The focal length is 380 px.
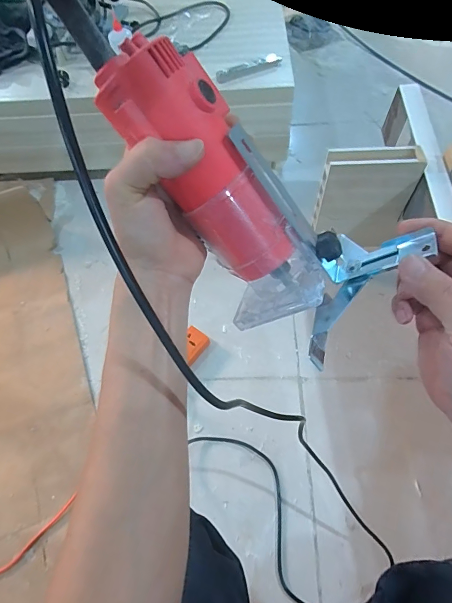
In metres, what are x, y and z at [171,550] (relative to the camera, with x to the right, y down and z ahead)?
(-0.038, 0.172, 0.262)

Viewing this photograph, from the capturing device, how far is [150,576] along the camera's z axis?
0.245 m

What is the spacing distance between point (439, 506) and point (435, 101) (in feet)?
3.803

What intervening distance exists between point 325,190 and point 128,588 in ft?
2.241

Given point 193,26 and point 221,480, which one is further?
point 193,26

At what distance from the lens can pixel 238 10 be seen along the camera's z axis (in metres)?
1.043

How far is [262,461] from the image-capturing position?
70.9 cm

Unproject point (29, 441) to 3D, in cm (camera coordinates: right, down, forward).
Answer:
(-39.3, 28.0, 75.5)

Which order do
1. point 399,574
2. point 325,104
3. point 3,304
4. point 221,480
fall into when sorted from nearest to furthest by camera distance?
point 399,574
point 221,480
point 3,304
point 325,104

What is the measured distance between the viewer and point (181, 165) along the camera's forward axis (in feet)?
0.777

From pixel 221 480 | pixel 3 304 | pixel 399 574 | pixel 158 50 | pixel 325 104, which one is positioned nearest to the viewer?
pixel 158 50

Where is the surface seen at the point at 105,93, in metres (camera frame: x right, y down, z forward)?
(-0.075, -0.130, 0.235)

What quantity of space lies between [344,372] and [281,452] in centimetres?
20.7

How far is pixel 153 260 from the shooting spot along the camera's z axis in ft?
0.886

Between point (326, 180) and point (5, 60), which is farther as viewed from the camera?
point (5, 60)

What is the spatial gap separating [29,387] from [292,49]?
4.635 feet

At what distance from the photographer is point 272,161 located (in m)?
1.087

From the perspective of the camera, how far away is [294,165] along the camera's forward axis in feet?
3.792

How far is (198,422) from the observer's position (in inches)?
29.76

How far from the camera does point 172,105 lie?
240 millimetres

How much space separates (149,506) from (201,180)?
22.7cm

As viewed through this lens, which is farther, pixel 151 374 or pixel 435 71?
pixel 435 71

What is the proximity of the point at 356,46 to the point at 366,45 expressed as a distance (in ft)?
0.110
